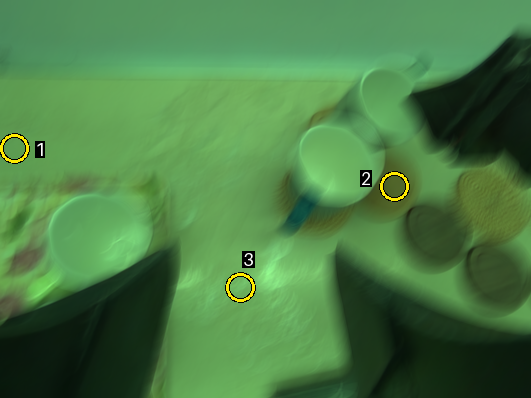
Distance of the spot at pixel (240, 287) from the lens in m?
approx. 0.380 meters

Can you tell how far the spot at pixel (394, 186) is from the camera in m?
approx. 0.429 meters

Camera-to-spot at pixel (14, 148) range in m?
approx. 0.397 meters

